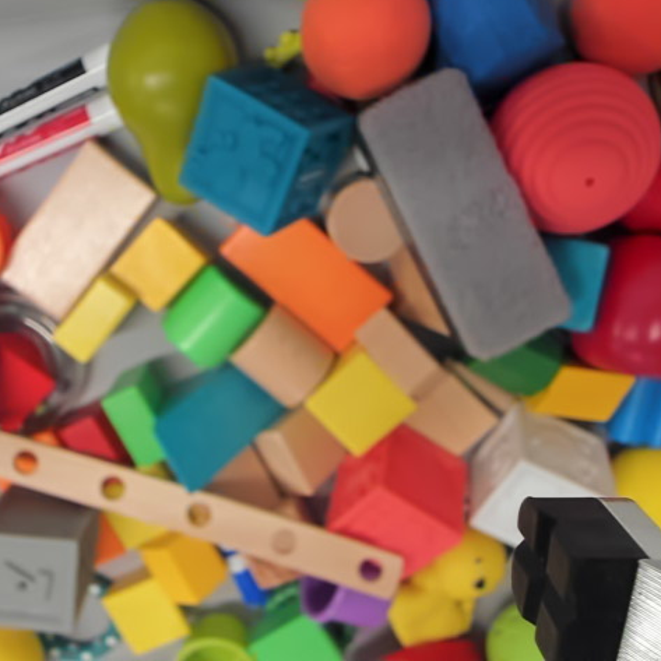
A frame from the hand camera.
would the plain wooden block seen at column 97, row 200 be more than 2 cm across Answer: yes
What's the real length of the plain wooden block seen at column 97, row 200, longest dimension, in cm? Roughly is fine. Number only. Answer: 9
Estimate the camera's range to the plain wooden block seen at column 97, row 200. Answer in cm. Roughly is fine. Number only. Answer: 38
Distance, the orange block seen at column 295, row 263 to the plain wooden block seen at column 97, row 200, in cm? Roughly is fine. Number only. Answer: 11
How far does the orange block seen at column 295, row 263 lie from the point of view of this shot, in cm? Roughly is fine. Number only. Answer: 39
